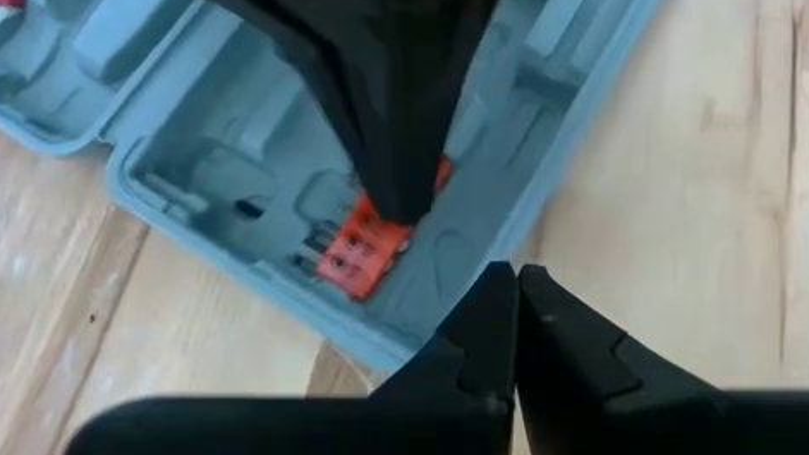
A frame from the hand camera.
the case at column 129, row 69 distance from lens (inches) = 8.0
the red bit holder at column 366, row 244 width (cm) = 2.0
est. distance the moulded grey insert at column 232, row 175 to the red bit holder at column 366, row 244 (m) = 0.055
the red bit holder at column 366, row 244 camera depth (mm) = 175
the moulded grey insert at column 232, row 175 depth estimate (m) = 0.190
